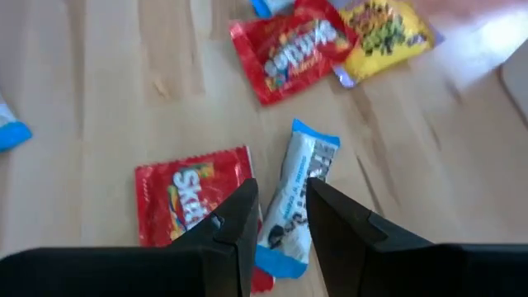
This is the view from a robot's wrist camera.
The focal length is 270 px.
From the viewpoint of someone looking back toward the camera, is the red packet at (194, 198) right of the blue-and-silver bar? Return JSON.
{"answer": "yes"}
If someone who confuses left with right were asked to point at the object on the left here, which would they point at, the blue-and-silver bar or the red packet at (194, 198)? Return JSON.
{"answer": "the blue-and-silver bar"}
